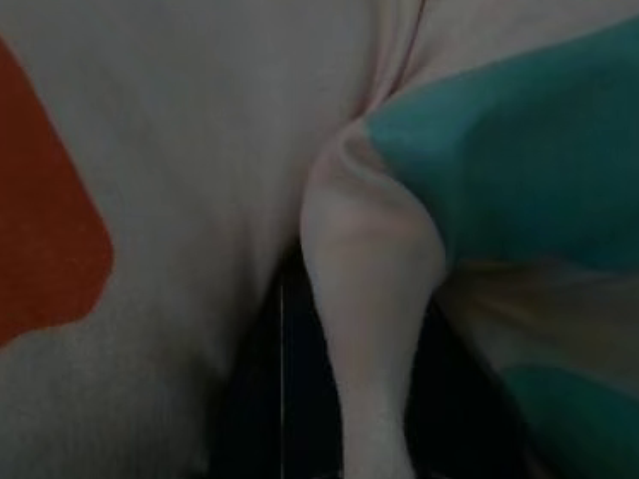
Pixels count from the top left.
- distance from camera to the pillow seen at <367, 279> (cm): 7.2
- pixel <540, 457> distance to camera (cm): 8.1
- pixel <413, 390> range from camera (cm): 7.0
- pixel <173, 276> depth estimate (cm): 7.7
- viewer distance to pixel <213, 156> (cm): 8.8
